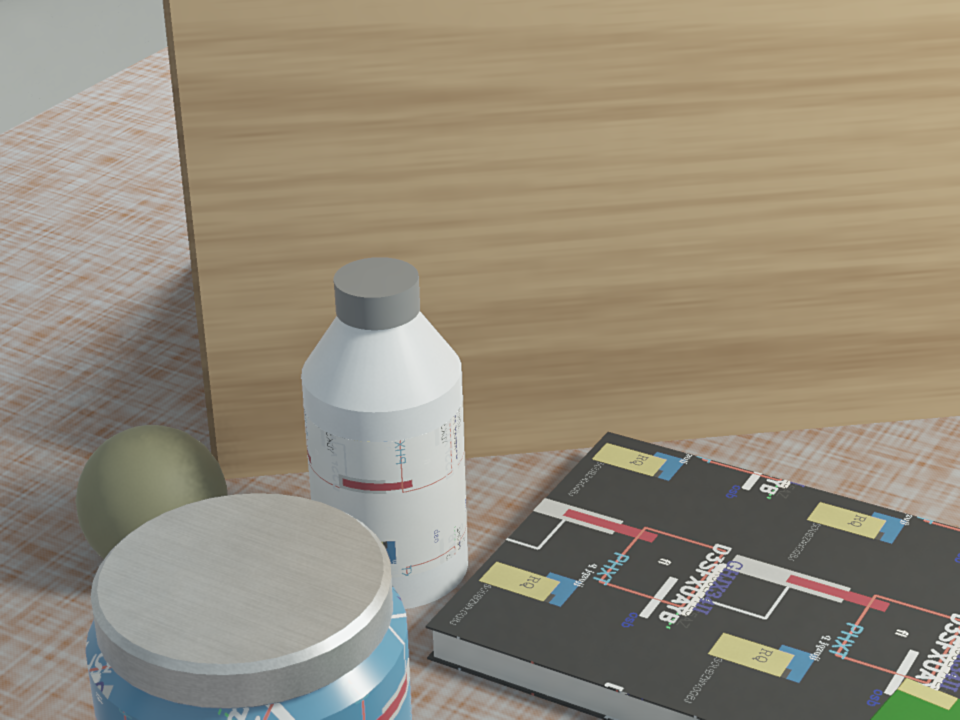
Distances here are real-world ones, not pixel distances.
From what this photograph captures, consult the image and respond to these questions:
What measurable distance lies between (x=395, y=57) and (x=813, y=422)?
0.242 meters

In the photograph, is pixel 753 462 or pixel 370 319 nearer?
pixel 370 319

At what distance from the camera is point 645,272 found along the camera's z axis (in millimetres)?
821

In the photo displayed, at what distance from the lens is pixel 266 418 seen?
0.835m

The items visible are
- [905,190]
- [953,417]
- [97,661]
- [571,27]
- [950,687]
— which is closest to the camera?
[97,661]

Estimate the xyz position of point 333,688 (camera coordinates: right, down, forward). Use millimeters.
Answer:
(-39, 88, 554)

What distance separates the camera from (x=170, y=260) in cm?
101.4

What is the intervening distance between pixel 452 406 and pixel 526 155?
109 millimetres

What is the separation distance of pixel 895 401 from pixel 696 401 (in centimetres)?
8.5

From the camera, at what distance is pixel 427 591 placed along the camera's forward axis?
768 millimetres

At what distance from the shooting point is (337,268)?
2.639 ft

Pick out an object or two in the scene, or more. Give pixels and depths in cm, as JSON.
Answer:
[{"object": "bottle", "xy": [390, 426], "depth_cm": 72.8}, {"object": "ball", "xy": [142, 482], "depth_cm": 75.7}]

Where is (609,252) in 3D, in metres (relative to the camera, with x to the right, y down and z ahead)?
(0.051, -0.042, 0.815)

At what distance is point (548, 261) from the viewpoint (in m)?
0.814

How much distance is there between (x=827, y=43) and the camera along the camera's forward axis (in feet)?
2.563

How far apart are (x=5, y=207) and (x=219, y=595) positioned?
1.814ft

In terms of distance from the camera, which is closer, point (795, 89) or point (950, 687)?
point (950, 687)

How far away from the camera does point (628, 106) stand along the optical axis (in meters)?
0.784
